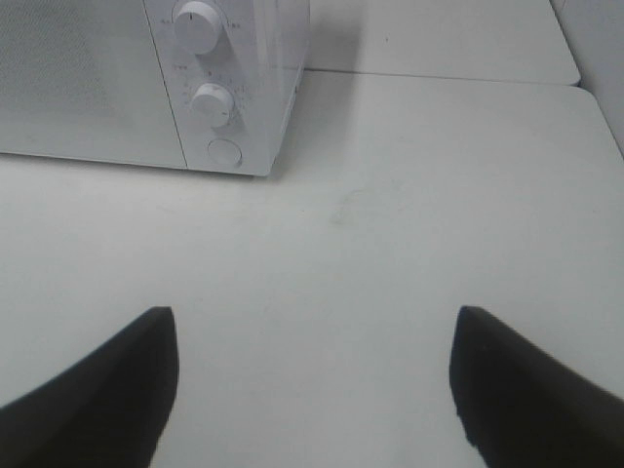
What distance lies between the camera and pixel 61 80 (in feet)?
1.56

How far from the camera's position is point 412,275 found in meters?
0.45

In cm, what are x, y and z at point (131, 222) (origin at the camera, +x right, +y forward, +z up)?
(-18.7, 50.5, -0.8)

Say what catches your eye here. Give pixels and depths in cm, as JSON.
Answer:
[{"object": "microwave", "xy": [146, 79], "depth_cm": 46.1}]

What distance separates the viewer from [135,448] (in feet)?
0.32

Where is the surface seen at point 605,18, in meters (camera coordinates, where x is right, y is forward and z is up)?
(0.384, 0.641, 0.258)

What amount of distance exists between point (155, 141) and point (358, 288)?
263 millimetres

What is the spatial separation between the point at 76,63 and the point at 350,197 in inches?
11.67

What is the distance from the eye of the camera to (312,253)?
472mm

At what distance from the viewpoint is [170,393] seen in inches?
4.60

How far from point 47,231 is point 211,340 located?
0.731 feet

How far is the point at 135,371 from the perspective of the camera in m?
0.10

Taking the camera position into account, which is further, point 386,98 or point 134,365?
point 386,98

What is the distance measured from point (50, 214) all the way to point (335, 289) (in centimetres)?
31.3

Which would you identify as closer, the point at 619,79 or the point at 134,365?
the point at 134,365

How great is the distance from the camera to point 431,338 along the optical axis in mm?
406

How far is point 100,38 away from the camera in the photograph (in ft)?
1.44

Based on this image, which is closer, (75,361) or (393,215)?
(75,361)
